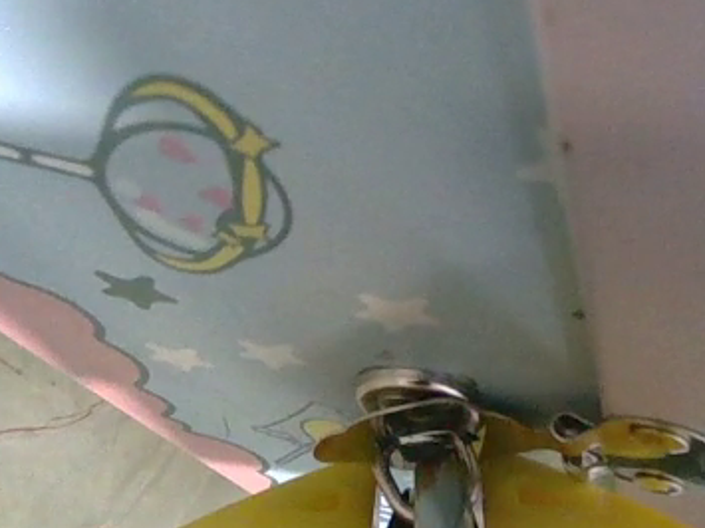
Check: the point at 354,263 nearer than 1 in to camera? Yes or no?
=> No
How long would a straight line from the point at 688,382 to the point at 364,495 be?
=> Roughly 1.3 in
If I drew a straight line from the point at 545,245 to the point at 527,72, how long would it be?
=> Roughly 0.7 in
Now find how far the point at 277,76 is from the point at 147,453.
=> Roughly 3.9 in
For the point at 527,72 and the point at 364,495, whose distance to the camera is larger?
=> The point at 364,495
Identify whichever of the point at 147,453 and the point at 277,76 lies farther from the camera.
=> The point at 147,453
Can you tell if the point at 688,382 is more than 6 in away from the camera? Yes or no?
=> No
What depth does the camera see the point at 545,245 at?
=> Roughly 2.4 in
